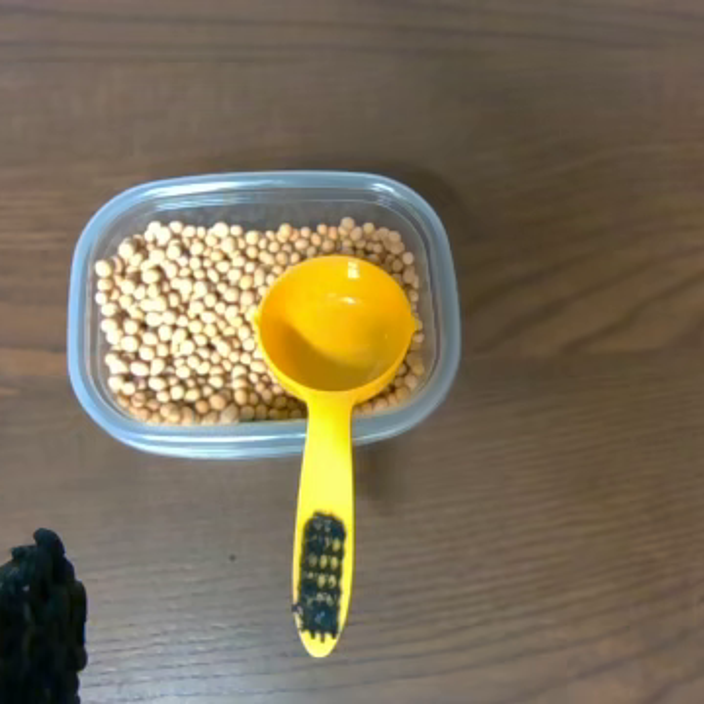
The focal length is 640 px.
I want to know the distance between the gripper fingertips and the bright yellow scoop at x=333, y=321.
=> 18.9 centimeters
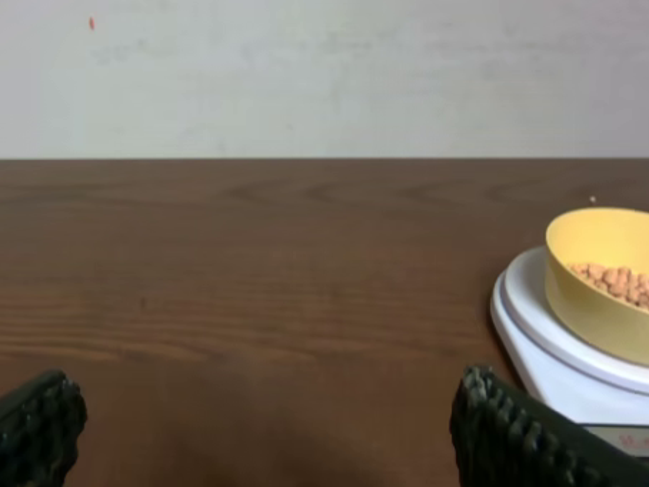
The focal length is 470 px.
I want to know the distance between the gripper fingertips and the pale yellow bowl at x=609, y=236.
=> 33.7 centimeters
